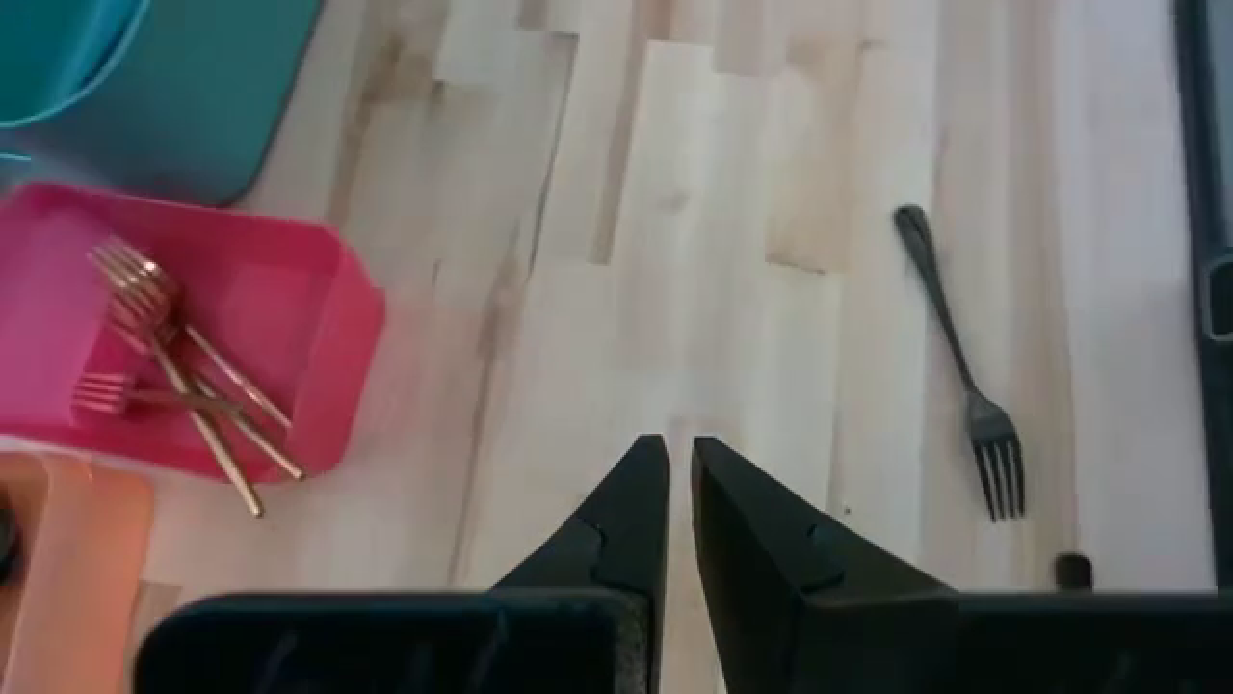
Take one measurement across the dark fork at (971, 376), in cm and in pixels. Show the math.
Actual size ≈ 17.5 cm
Endpoints: (916, 206), (1017, 516)
Apparent size = √((1017 - 916)² + (516 - 206)²) = 326 px
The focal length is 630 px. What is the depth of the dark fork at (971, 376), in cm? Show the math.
Distance from the camera = focal length × actual size / apparent size = 630 × 17.5 / 326 = 33.8 cm
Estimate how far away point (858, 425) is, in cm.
33.0
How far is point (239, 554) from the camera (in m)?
0.327
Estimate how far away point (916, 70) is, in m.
0.380
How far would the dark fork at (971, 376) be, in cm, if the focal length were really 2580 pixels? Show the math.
Distance from the camera = focal length × actual size / apparent size = 2580 × 17.5 / 326 = 138.5 cm
